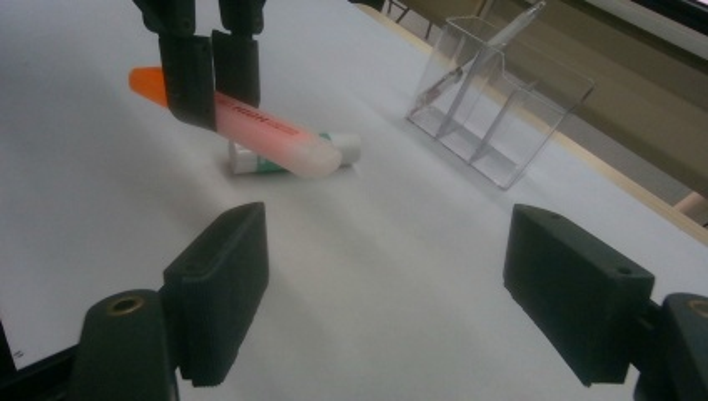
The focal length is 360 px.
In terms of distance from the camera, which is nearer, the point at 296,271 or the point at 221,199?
the point at 296,271

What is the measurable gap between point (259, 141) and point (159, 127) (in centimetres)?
14.5

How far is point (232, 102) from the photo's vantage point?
0.181 metres

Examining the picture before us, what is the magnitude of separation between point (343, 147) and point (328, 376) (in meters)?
0.160

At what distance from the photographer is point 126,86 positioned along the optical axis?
0.288m

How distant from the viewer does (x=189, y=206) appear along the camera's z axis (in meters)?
0.227

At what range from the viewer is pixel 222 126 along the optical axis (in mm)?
173

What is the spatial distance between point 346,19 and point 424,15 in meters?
1.427

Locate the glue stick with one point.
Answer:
[341, 146]

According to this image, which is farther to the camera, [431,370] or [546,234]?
[431,370]

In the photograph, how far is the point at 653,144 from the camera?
1373mm

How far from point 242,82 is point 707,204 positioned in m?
1.873

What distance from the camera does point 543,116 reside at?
0.942 feet

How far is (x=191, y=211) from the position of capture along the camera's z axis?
225 millimetres

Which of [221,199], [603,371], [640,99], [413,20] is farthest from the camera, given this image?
[413,20]

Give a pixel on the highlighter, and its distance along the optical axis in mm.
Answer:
[269,136], 165 mm

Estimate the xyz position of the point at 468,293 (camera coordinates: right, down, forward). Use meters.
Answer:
(0.077, 0.061, 0.241)

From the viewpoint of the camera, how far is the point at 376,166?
0.307 metres

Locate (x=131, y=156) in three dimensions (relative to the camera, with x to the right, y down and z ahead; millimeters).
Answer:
(-149, -31, 242)
